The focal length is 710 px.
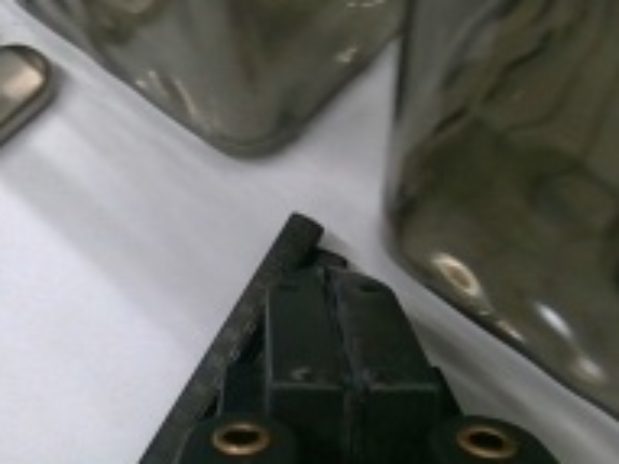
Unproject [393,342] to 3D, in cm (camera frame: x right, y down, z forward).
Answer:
(0.9, 1.2, 7.9)

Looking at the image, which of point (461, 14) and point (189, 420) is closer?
point (461, 14)

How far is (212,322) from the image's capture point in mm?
113

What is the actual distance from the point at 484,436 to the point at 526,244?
29 millimetres

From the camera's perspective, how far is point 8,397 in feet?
0.360

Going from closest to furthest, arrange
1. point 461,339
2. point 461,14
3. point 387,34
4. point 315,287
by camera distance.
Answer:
point 461,14 → point 315,287 → point 461,339 → point 387,34

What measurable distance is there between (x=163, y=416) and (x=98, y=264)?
3.1 cm

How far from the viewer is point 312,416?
0.232 feet

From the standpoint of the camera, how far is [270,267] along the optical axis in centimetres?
11.4

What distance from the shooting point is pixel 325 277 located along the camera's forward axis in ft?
0.316

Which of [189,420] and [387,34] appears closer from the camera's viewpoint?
[189,420]

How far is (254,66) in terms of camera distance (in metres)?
0.111

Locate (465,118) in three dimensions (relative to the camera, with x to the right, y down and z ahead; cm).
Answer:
(1.7, -1.2, 8.1)

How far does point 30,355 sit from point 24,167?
0.039 meters

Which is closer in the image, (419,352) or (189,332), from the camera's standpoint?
(419,352)

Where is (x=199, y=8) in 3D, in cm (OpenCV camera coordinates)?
(-1.6, -3.2, 10.2)

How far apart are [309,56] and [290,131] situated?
1.5cm

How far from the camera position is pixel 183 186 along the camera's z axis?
0.128 metres

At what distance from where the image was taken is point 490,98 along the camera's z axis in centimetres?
7.6

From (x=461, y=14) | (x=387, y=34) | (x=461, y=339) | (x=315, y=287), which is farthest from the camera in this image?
(x=387, y=34)

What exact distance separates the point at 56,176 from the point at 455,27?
86 mm

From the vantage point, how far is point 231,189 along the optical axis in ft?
0.419

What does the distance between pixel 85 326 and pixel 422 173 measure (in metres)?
0.061
